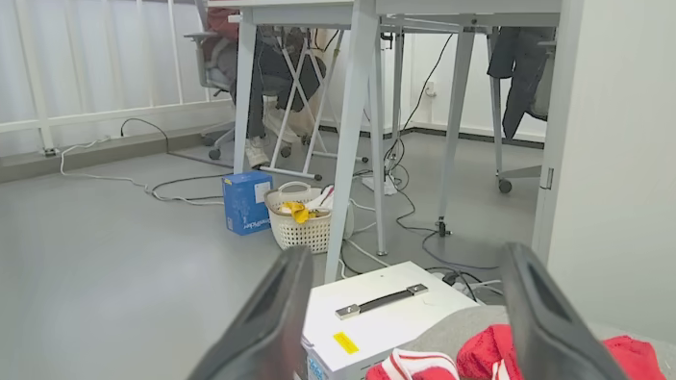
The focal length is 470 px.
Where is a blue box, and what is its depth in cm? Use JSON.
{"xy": [244, 187], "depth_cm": 142.2}
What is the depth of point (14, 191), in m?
1.871
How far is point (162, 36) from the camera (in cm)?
233.4
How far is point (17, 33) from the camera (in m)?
1.867
